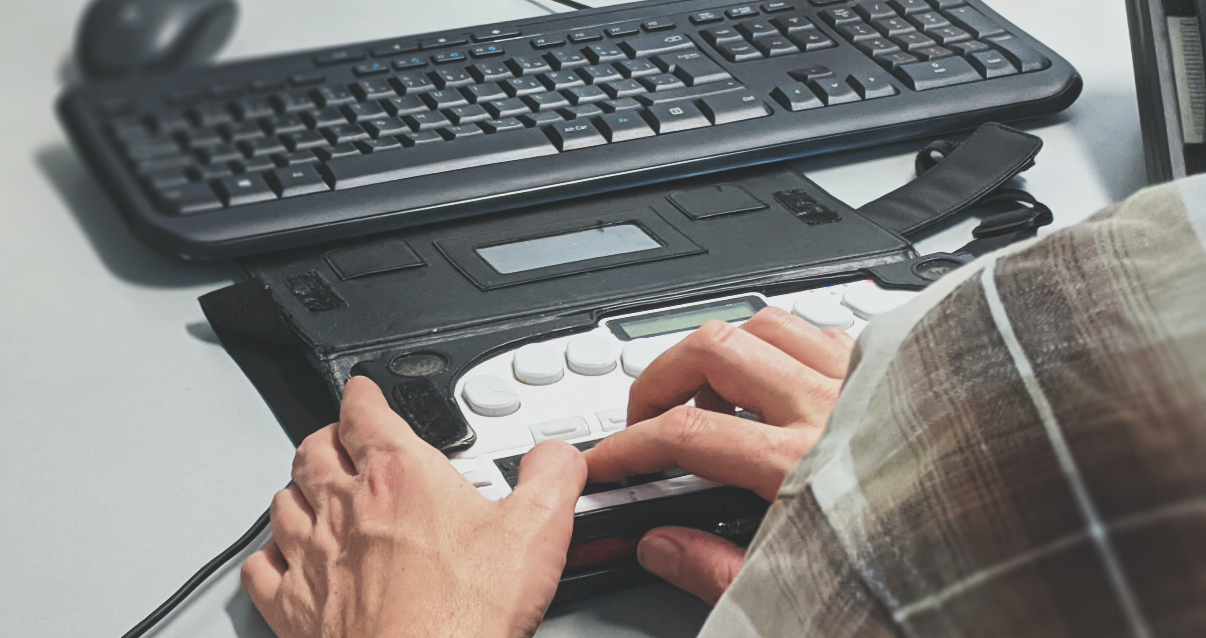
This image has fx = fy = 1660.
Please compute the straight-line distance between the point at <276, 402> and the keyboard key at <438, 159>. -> 13.9 centimetres
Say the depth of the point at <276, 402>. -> 67.2 centimetres
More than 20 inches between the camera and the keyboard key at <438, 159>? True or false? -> True
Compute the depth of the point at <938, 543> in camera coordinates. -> 42.7 centimetres
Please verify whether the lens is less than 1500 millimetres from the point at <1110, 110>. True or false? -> True
